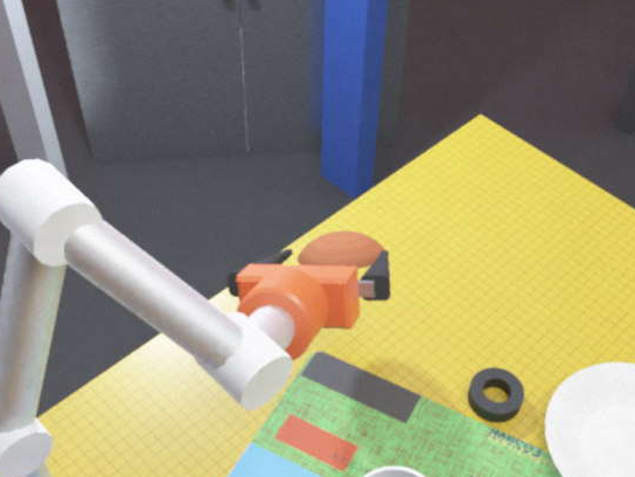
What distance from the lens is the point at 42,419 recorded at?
97.7cm

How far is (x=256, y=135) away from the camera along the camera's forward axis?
2.56 metres

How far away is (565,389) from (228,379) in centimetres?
47.2

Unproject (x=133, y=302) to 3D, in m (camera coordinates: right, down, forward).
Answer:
(-0.131, 0.046, 0.646)

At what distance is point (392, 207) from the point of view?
1.21m

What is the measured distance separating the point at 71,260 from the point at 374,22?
1584mm

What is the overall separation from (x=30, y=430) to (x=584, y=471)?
0.56 m

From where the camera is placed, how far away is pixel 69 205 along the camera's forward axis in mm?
607

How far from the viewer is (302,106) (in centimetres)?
250.3

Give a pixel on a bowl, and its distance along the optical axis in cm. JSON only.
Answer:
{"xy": [341, 250], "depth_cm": 94.3}

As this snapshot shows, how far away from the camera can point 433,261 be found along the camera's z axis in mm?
1140

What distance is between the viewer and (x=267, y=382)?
67.9 cm

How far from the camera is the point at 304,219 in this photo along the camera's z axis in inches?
96.23

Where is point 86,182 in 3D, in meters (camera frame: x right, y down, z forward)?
(-0.639, -0.154, 2.525)
